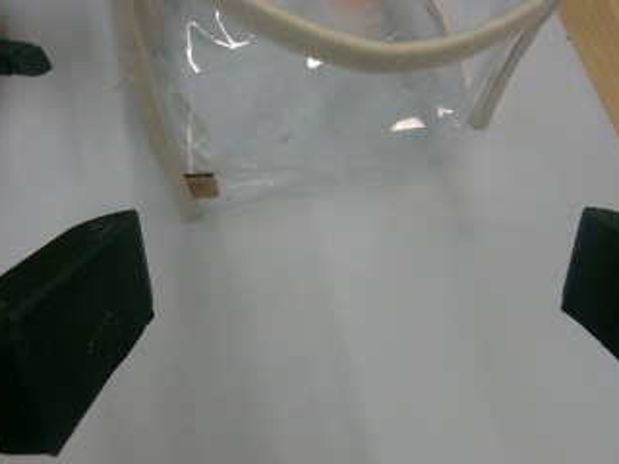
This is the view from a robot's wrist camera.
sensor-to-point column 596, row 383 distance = 27.2 centimetres
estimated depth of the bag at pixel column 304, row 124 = 31.9 centimetres
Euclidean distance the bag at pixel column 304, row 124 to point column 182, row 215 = 11.2 centimetres
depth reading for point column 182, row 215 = 30.5 centimetres
